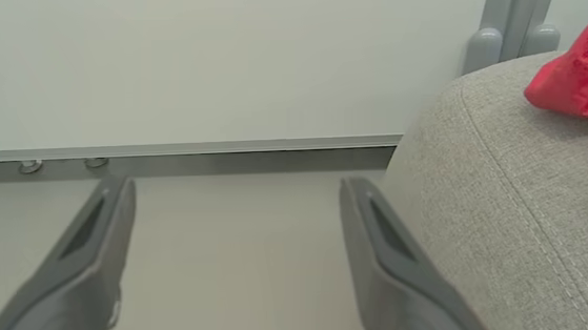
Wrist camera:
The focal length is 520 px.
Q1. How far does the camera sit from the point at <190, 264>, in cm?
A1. The depth is 67.4 centimeters.

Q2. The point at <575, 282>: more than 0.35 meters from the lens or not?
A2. no

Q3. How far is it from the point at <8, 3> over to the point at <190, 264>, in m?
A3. Roughly 0.406 meters.

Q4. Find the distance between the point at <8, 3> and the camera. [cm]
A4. It's about 58.6 centimeters away.

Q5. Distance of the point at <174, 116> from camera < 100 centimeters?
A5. yes

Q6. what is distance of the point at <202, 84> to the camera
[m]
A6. Approximately 0.688 meters.

